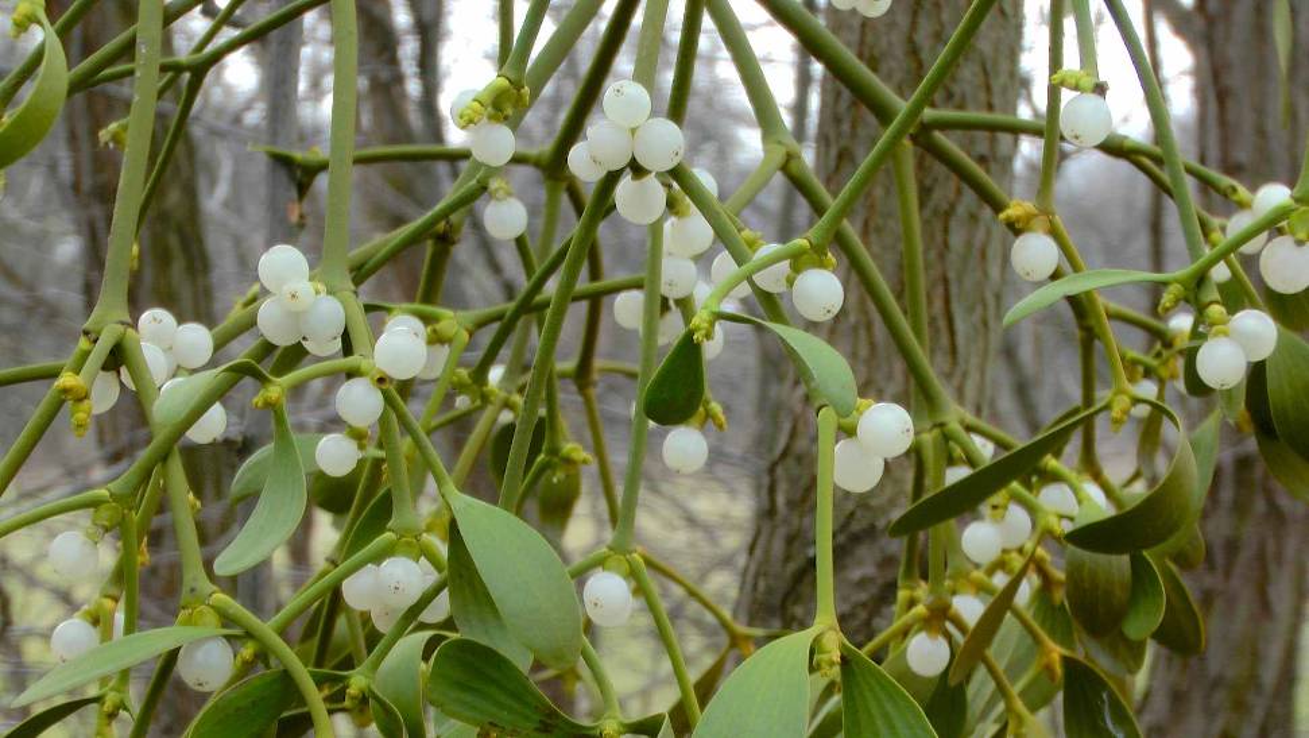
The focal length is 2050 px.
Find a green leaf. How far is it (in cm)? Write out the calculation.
Location: (112, 659)
Endpoints: (10, 704), (231, 632)
Span in the image = √((231 - 10)² + (704 - 632)²) = 232 px
Real span ≈ 3.9 cm
Depth = focal length × real span / span in the image = 2050 × 3.9 / 232 = 34.5 cm
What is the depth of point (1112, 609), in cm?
42.5
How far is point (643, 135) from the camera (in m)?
0.40
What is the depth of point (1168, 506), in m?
0.38
